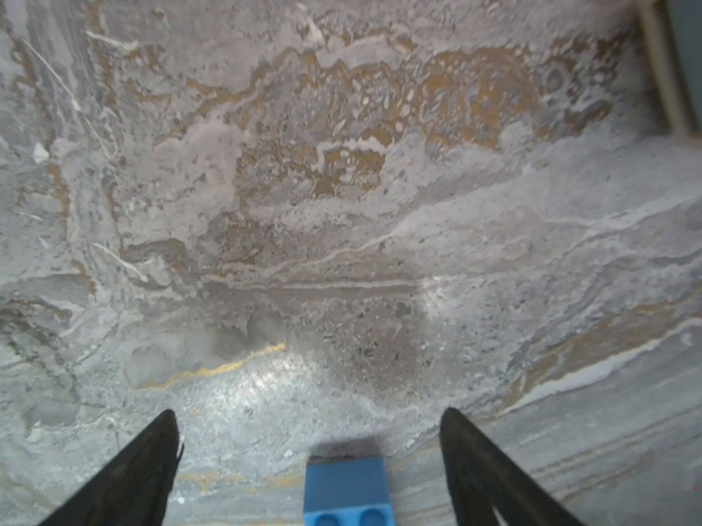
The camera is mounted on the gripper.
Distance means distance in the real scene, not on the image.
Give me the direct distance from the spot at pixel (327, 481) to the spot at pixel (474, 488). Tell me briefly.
My estimate is 5.6 centimetres.

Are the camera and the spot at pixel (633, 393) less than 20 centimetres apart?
Yes

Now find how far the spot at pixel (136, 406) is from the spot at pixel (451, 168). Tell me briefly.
~15.3 centimetres

